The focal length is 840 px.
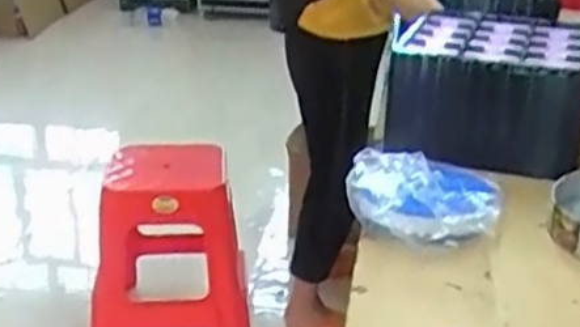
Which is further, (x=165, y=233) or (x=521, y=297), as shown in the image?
(x=165, y=233)

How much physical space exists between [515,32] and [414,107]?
0.799ft

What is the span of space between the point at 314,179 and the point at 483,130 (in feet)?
2.954

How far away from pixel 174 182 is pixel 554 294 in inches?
40.89

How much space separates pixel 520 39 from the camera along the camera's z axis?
1486mm

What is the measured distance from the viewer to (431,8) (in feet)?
5.518

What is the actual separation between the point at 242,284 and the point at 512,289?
4.233 ft

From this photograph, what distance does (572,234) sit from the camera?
1.157 m

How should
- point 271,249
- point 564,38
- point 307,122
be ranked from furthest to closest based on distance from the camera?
point 271,249, point 307,122, point 564,38

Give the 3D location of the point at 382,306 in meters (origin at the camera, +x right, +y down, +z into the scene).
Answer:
(0.117, 0.180, 1.048)

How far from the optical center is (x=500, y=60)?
1383mm

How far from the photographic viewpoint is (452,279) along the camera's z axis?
1100 millimetres

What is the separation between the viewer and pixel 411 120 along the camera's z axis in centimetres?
150.0

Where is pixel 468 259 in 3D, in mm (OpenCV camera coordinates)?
(243, 131, 1142)

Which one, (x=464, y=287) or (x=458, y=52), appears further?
(x=458, y=52)

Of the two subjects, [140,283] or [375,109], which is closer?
[375,109]

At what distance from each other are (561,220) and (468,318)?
24.9 centimetres

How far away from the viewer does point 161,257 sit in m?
2.193

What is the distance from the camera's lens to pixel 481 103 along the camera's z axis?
4.641 ft

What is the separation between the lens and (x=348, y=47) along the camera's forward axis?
1972 mm

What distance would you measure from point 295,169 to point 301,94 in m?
0.511

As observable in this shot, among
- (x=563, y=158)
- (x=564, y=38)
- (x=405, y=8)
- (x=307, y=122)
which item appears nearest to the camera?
(x=563, y=158)

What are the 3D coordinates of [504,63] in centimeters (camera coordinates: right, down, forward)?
(35.1, -16.4, 137.2)
